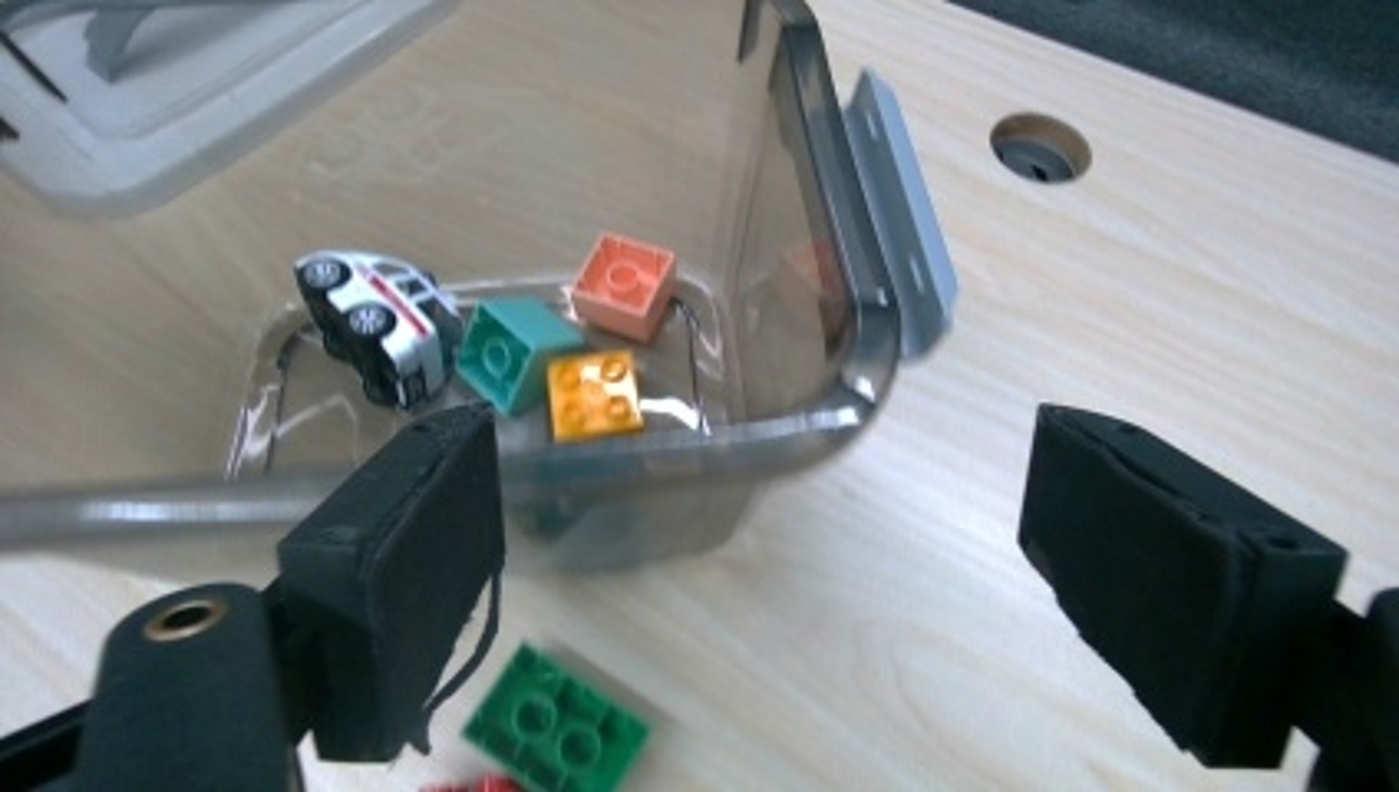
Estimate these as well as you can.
[request] Find the depth of the toy car. Measure in inches. Digits only.
[reply] 10
[request] Say how far the green brick located at (555, 727) is from the orange brick located at (595, 394). Measure in inches. Digits only.
[reply] 4
[request] Work out which of the green brick located at (555, 727) and the teal brick located at (519, 351) is closer to the camera.
[reply] green brick
[request] Could you tell me how far apart the teal brick located at (519, 351) and the salmon brick located at (625, 285) really are, in inches? Digits only.
[reply] 2
